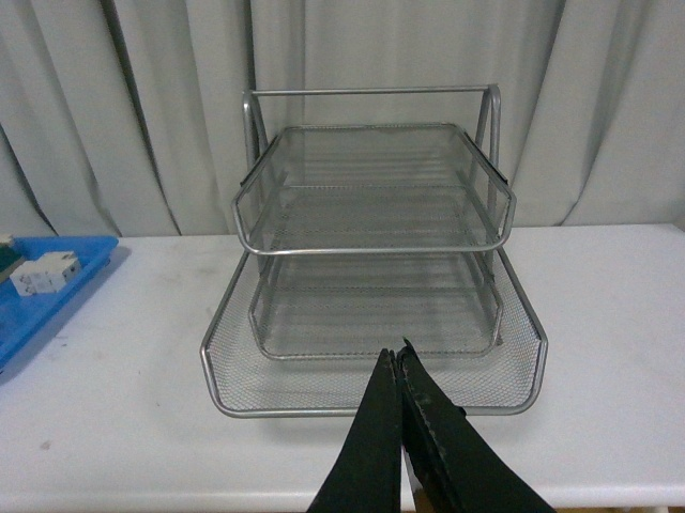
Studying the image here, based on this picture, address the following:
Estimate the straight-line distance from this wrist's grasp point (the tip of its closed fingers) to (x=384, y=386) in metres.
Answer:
0.018

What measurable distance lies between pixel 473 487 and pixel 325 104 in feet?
2.047

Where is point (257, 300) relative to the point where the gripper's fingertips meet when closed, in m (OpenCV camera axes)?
(-0.097, 0.018, 0.344)

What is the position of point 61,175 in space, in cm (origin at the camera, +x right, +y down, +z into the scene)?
(-46.0, -14.1, 69.1)

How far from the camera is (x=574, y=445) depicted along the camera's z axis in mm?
388

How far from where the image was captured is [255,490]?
0.361 m

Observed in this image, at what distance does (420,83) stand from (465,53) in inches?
2.78

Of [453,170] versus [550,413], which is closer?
[550,413]

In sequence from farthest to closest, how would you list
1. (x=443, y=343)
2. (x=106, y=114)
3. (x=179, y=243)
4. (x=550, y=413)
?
(x=179, y=243) > (x=106, y=114) > (x=443, y=343) > (x=550, y=413)

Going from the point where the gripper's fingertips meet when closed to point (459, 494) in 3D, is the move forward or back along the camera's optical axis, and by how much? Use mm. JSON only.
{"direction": "back", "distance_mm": 41}

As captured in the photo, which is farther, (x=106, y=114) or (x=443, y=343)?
(x=106, y=114)

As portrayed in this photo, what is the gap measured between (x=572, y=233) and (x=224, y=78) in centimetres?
60.8

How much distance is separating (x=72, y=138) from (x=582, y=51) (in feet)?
2.484

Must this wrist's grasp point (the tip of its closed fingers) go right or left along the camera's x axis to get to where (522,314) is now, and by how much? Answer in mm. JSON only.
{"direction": "right", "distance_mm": 142}

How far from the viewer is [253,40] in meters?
0.581

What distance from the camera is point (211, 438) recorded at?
406 mm

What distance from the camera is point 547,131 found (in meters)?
0.641

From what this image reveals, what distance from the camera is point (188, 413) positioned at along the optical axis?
43.3cm

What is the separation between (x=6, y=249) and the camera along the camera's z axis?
68.5cm

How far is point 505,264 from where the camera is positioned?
408 mm

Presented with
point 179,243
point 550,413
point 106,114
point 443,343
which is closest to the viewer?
point 550,413

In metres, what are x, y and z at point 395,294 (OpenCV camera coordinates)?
(0.073, 0.046, 0.594)

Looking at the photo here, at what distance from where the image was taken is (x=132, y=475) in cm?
37.7

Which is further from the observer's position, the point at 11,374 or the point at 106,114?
the point at 106,114

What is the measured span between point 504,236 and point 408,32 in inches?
13.54

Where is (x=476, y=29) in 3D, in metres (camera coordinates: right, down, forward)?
(0.178, -0.310, 0.563)

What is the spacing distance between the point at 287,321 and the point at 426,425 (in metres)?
0.489
